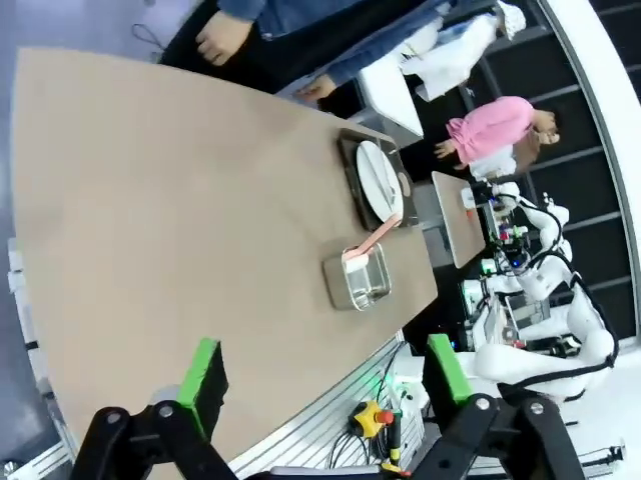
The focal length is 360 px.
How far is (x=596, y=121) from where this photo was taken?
11.434 ft

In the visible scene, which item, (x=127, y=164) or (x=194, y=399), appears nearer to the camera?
(x=194, y=399)

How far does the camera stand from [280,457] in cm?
67.7

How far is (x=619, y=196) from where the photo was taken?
349.0 centimetres

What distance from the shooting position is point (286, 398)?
0.547 m

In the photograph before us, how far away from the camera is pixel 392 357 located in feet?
3.763

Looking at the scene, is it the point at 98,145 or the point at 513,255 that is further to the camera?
the point at 513,255

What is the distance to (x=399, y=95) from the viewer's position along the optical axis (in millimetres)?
1633

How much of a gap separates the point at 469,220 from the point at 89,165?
2661mm

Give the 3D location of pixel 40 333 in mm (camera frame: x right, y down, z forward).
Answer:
(-285, 90, 285)

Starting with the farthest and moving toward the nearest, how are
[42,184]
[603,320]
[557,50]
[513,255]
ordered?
[557,50] → [513,255] → [603,320] → [42,184]

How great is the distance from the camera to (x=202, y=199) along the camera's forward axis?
0.513 m

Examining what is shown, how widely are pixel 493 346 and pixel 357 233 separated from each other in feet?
1.761

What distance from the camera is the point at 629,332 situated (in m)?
3.629

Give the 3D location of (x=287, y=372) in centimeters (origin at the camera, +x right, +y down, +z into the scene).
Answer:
(-5.2, 20.6, 56.5)

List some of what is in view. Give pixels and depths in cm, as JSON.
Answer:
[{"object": "plate", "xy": [378, 180], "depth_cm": 101.6}]

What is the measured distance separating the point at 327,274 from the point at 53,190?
0.503 m

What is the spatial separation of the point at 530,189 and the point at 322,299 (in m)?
4.715
